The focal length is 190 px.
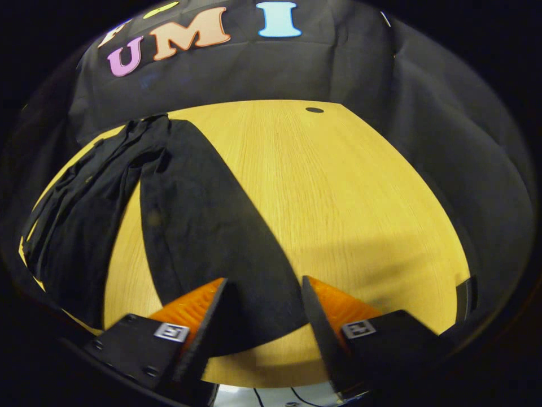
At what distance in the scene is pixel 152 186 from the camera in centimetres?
23.2

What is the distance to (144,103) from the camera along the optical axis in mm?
642

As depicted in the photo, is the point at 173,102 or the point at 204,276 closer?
the point at 204,276

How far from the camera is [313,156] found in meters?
0.283

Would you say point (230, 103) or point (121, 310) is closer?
point (121, 310)

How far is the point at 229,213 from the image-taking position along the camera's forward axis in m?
0.199

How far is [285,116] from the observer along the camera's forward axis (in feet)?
1.391

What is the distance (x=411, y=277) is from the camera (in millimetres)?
141

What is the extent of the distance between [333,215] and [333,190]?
4.6 centimetres

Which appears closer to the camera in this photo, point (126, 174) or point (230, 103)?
point (126, 174)

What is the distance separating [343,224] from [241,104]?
1.849 feet

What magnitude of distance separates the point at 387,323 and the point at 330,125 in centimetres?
43.4

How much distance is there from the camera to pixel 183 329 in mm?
58

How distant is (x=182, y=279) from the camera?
0.145 meters

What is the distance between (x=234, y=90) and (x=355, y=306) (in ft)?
2.813

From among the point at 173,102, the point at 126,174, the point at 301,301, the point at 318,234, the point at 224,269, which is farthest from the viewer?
the point at 173,102

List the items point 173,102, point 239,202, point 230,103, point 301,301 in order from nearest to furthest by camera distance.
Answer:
point 301,301, point 239,202, point 230,103, point 173,102

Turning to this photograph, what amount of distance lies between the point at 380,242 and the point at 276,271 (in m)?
0.118

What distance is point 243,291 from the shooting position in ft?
0.455

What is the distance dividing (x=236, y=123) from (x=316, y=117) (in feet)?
0.654

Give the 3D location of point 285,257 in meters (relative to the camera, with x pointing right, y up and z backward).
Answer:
(0.014, -0.055, -0.162)

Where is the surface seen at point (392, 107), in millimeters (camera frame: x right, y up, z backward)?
(552, 512, -596)

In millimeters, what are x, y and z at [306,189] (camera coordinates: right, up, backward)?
(45, 21, -229)
